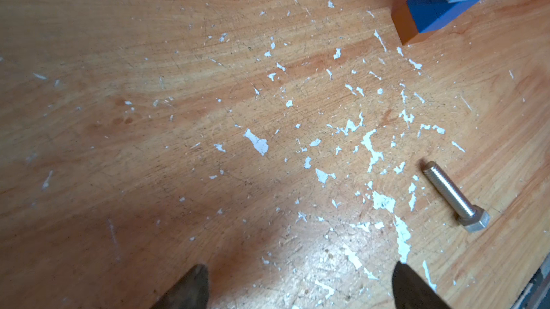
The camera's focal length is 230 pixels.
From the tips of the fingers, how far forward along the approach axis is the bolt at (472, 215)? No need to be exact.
About 3 inches
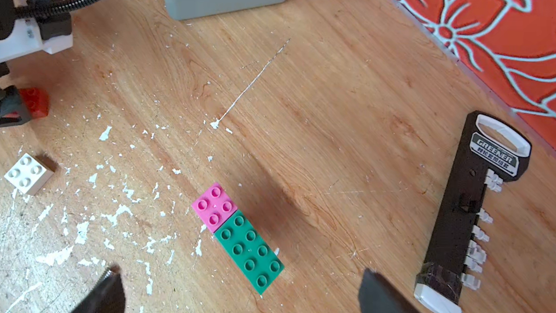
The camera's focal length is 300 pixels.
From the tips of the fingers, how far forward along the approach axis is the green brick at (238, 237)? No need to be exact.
About 5 inches
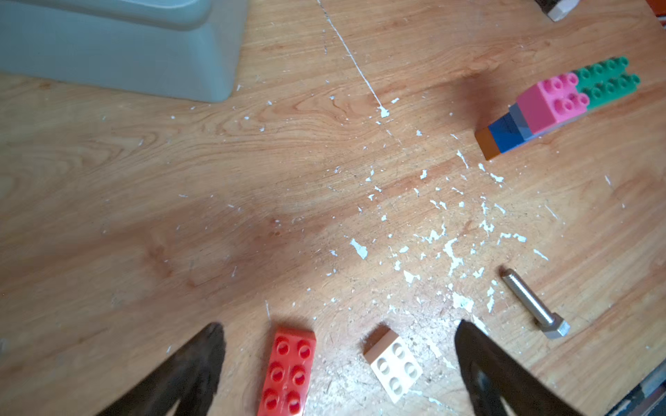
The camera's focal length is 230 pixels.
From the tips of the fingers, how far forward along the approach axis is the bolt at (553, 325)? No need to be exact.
About 3 inches
